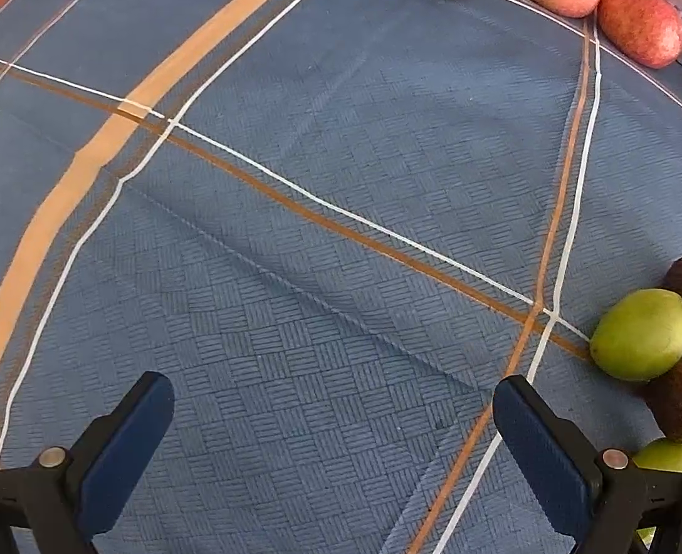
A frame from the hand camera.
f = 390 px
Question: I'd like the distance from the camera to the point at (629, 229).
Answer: 158 mm

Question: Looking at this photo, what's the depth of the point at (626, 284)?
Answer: 150 mm

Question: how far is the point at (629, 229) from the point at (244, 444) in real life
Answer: 206 mm

